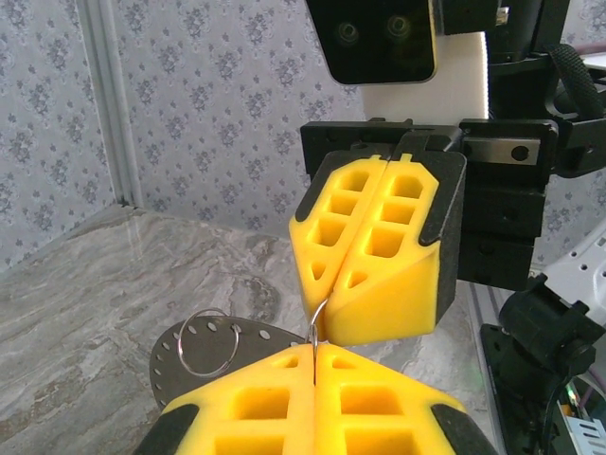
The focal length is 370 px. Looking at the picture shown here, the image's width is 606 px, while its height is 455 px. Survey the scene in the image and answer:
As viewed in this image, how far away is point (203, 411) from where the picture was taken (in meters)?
0.061

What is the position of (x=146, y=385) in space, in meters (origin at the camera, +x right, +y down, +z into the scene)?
(-0.187, 0.182, 0.426)

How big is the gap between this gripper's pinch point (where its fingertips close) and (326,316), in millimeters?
17

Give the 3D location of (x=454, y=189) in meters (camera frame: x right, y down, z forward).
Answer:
(0.046, -0.012, 0.117)

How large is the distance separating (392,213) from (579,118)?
0.162 meters

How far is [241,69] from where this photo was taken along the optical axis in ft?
2.214

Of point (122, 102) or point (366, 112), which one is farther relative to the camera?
point (122, 102)

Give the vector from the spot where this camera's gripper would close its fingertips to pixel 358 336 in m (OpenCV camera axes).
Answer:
(0.014, -0.003, 0.018)

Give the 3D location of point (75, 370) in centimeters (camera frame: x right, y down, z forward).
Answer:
(-27.6, 16.8, 43.6)

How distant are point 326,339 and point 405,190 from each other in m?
0.057

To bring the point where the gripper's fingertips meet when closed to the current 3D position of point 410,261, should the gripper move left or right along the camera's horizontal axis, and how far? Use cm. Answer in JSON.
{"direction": "right", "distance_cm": 2.8}

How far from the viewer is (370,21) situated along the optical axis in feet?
0.408

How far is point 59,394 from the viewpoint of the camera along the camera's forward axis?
408 millimetres

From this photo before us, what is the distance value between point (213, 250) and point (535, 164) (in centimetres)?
59.3

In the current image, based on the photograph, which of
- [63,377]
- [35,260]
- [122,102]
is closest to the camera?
[63,377]

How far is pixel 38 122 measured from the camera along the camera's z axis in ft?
2.036

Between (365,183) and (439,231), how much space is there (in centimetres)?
3.6

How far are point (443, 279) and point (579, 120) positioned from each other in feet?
0.525

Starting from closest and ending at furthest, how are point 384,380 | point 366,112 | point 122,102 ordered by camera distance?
point 384,380
point 366,112
point 122,102

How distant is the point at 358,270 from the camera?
10.8cm

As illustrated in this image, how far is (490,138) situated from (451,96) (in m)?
0.023

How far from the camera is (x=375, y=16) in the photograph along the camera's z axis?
12.3cm

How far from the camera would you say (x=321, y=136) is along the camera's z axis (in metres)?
0.166

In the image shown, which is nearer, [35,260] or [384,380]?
[384,380]

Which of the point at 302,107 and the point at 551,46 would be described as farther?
the point at 302,107

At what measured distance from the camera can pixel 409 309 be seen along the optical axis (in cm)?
11.2

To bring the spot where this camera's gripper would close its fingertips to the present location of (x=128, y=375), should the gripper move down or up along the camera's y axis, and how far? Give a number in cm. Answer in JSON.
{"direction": "down", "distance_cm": 13.9}
